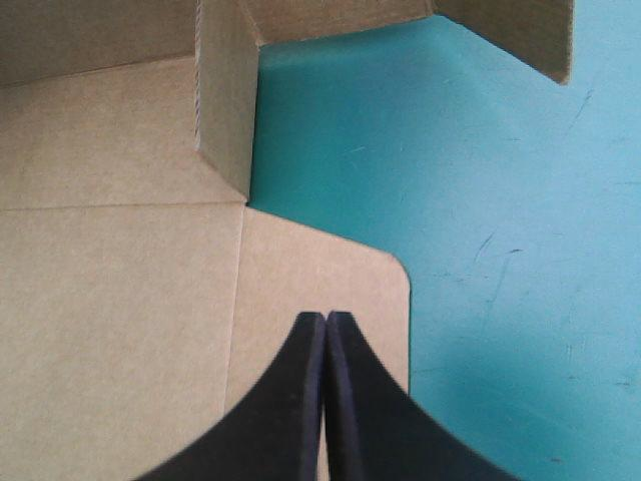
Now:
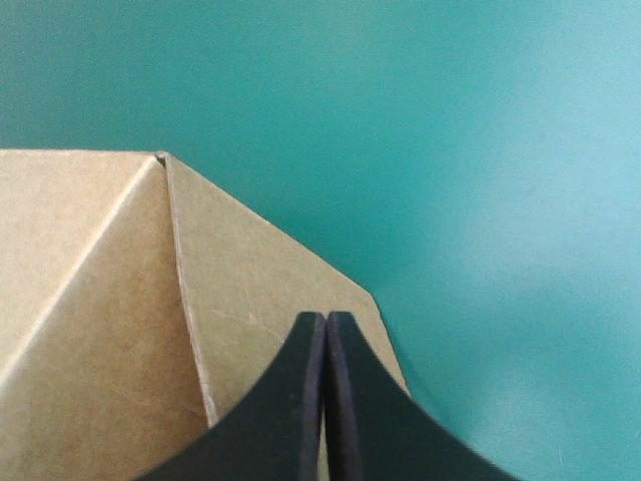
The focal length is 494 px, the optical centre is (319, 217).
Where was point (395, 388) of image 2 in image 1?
on the gripper
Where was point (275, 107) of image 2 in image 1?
out of view
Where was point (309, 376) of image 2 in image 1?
on the gripper
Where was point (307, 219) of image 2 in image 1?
out of view
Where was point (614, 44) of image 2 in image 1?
out of view
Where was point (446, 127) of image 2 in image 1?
out of view
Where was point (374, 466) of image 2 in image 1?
on the gripper
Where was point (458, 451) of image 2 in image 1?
on the gripper
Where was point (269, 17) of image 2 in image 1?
out of view
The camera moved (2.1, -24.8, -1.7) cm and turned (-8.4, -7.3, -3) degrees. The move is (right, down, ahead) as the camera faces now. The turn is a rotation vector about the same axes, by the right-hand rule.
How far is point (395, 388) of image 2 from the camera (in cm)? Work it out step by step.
Same point in image 1: it moves with the camera, so can't triangulate
Depth by eye ≈ 8.5 cm
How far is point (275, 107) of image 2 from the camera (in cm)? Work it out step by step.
Same point in image 1: out of view, so can't triangulate
Depth by eye ≈ 34.4 cm
